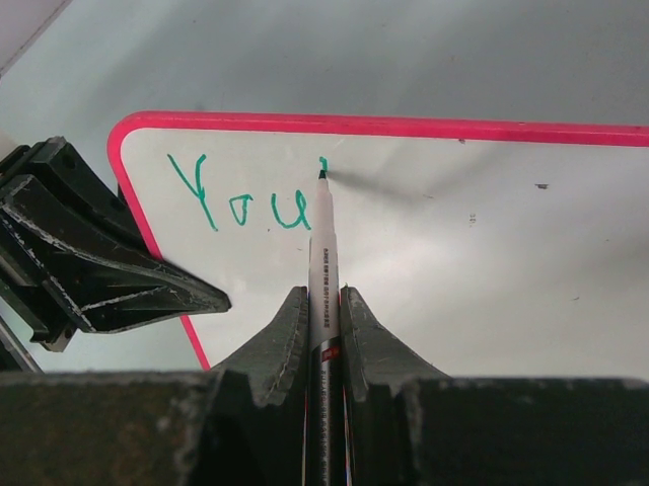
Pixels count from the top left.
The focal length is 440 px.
dist pixel (154, 126) to the pen located at (320, 243) (centimetres): 9.5
range pixel (562, 312) to pixel (241, 35) (centimetres): 40.3
depth to pixel (325, 438) (centimetres): 9.6
the pen located at (320, 243) distance from viewpoint (centimetres): 14.7
Distance (pixel (573, 326), pixel (325, 438)) (centimetres): 17.0
depth at pixel (241, 35) (centimetres): 45.3
camera range to pixel (401, 220) (centimetres): 19.4
